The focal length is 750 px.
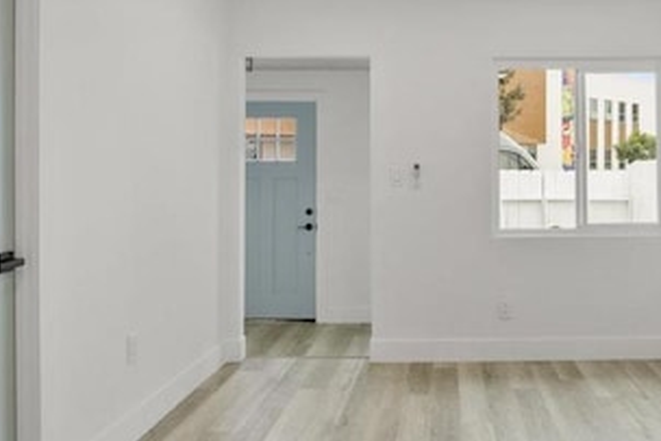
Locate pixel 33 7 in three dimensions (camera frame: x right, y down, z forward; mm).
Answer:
(-1021, -754, 2803)

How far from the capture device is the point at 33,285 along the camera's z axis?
2857mm

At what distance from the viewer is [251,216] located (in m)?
6.81

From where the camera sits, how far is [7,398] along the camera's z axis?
2841 mm

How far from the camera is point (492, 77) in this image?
15.9 feet

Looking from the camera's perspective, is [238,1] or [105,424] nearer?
[105,424]

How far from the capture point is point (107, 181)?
3.38m

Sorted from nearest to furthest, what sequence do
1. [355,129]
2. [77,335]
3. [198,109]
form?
[77,335] < [198,109] < [355,129]

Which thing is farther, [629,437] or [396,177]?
[396,177]

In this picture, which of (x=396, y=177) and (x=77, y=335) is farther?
(x=396, y=177)

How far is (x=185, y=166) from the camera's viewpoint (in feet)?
14.3

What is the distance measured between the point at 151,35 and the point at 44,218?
1.29 meters

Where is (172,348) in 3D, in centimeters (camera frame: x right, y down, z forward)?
(-81, 67, 422)

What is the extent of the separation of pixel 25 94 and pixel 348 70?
389cm

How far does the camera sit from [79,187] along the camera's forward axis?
314 cm

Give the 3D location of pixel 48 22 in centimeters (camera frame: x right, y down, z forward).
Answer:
(-100, -72, 288)

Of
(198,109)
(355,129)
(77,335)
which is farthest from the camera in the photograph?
(355,129)

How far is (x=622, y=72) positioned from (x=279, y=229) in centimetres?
328

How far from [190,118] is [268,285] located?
268cm

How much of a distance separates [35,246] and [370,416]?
1.87 m

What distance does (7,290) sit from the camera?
282 centimetres

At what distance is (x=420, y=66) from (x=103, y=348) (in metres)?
2.65

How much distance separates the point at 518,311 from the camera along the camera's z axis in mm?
4897
